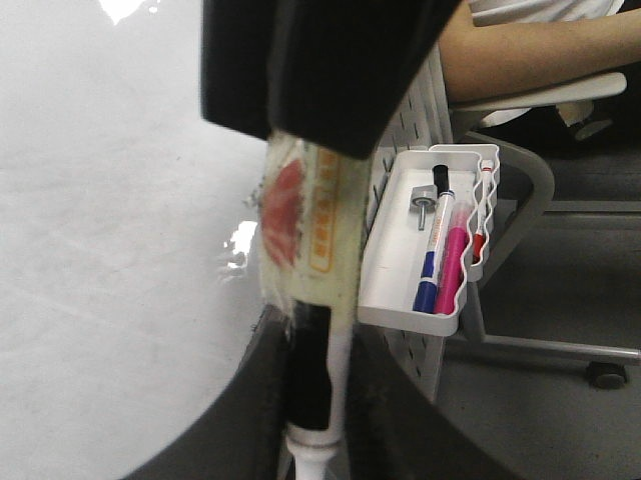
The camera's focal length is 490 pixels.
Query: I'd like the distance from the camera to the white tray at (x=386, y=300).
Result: roughly 41.1 centimetres
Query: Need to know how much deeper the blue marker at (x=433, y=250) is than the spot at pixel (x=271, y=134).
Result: roughly 32.5 centimetres
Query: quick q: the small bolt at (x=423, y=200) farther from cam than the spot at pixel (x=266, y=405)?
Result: yes
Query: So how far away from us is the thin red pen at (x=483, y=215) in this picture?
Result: roughly 46.7 centimetres
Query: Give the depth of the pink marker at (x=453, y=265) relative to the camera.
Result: roughly 40.7 centimetres
